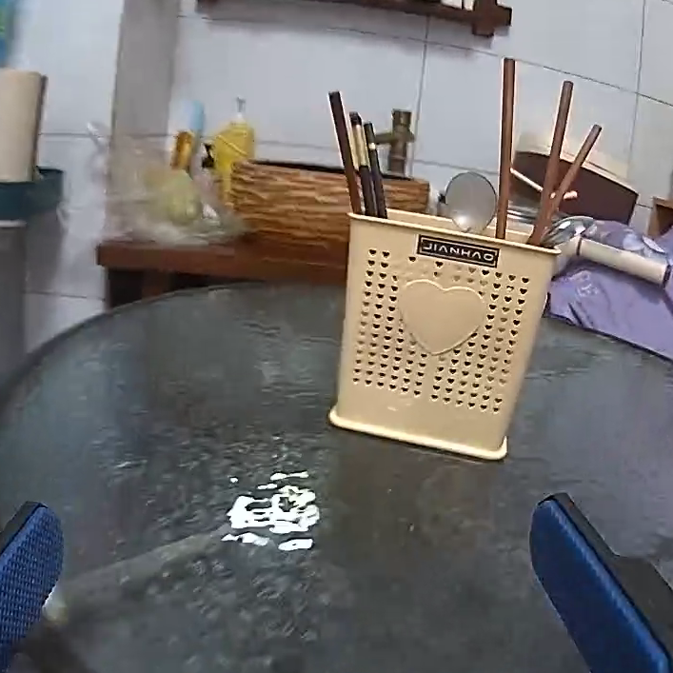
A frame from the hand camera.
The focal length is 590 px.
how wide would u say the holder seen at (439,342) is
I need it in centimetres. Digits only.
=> 12.8
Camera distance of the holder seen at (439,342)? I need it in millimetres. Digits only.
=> 384
